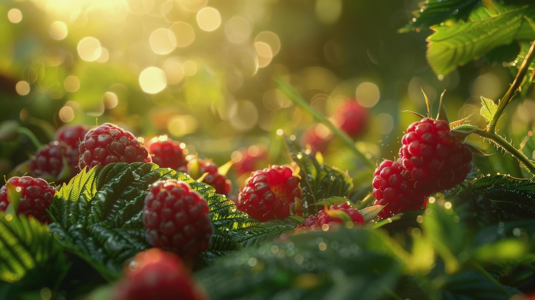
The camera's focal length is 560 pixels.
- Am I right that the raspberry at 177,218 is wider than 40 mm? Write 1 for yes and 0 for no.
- 0
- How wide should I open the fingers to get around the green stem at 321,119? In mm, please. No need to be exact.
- approx. 3 mm
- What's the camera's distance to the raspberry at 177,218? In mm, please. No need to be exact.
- approx. 136 mm
